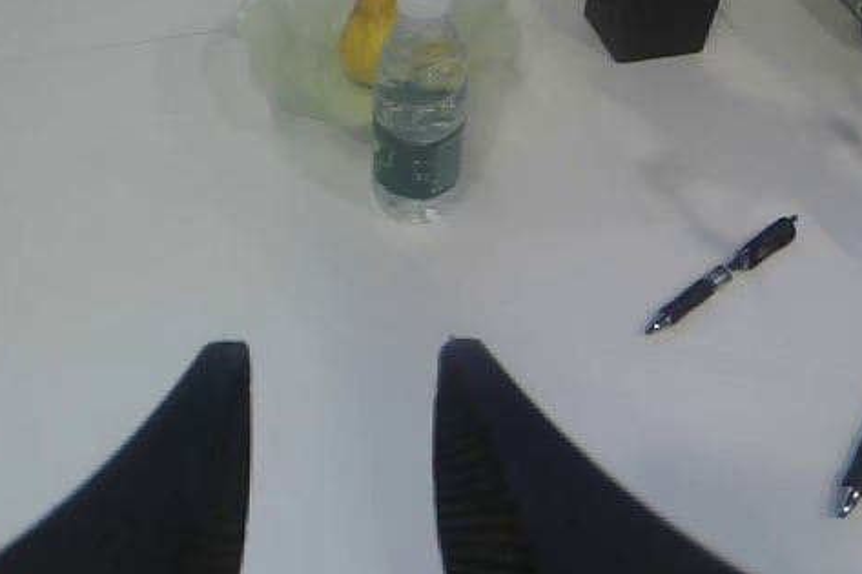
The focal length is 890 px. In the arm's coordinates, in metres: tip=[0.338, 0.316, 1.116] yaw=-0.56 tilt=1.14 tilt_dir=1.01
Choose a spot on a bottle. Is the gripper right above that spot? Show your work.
Bottle: at (420, 90)
Spot straight below the gripper: below the picture
Gap right in the picture ~ 0.051 m
Gap up in the picture ~ 0.344 m
Picture right, in the arm's axes = (cos(yaw), sin(yaw)) = (cos(-0.56), sin(-0.56)) = (0.847, -0.531)
Picture up, in the arm's axes = (-sin(yaw), cos(yaw)) = (0.531, 0.847)
Move = gap right * picture right + gap up * picture up = 0.051 * (0.847, -0.531) + 0.344 * (0.531, 0.847) = (0.226, 0.264) m
Goal = tip + move = (0.338, 0.316) + (0.226, 0.264) = (0.564, 0.580) m
Length of the move = sqrt(0.226**2 + 0.264**2) = 0.348 m
Lined up (within 0.02 m)? 0.348 >= 0.02, so no
